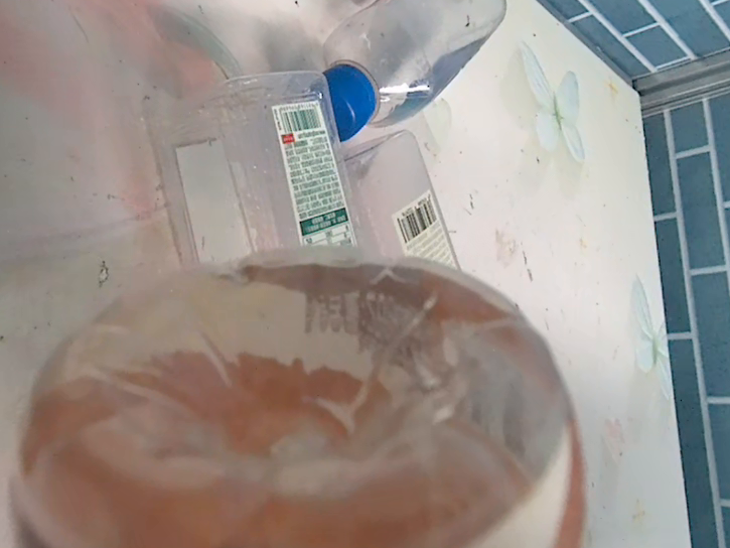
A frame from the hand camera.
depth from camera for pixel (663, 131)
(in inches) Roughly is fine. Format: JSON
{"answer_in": 32}

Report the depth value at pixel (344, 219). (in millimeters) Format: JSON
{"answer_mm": 260}

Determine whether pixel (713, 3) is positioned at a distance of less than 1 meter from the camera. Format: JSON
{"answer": true}

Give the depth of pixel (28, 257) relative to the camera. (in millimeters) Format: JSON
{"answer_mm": 224}

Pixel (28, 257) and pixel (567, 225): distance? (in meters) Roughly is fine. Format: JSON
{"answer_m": 0.44}

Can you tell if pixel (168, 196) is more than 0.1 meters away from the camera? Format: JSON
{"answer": true}

